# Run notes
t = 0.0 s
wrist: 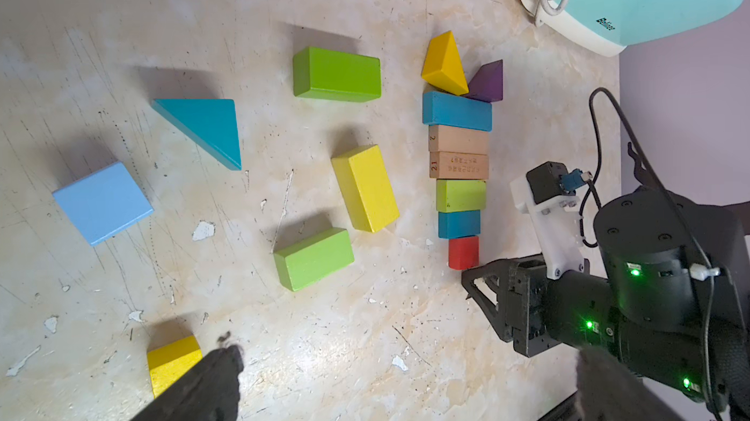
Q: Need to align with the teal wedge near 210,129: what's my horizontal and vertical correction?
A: Getting the TCP in line with the teal wedge near 210,129 takes 11cm left and 1cm up.
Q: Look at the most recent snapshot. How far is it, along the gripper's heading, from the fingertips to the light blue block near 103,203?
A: The axial distance from the jaws to the light blue block near 103,203 is 9cm.
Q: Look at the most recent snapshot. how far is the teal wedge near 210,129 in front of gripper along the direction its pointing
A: Depth-wise, along the approach, the teal wedge near 210,129 lies in front of the fingers by 13cm.
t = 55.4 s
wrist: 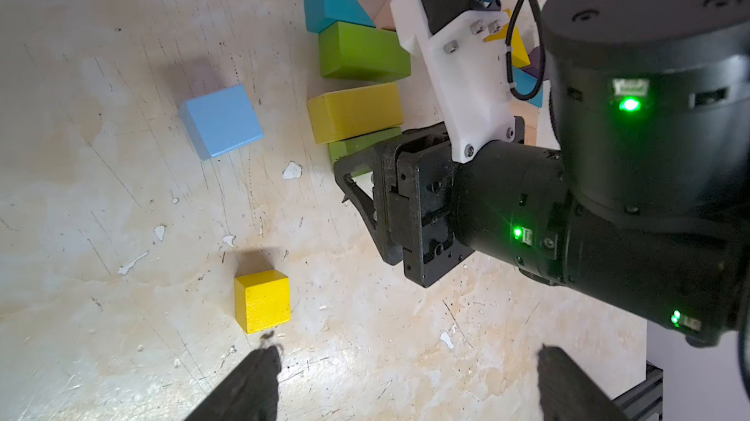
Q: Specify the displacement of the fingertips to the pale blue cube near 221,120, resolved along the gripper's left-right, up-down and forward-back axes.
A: The three-part move needed to put the fingertips on the pale blue cube near 221,120 is 9cm left, 2cm up and 12cm forward.
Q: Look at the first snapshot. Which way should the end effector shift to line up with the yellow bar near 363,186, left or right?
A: To line up with the yellow bar near 363,186, the gripper must shift left.
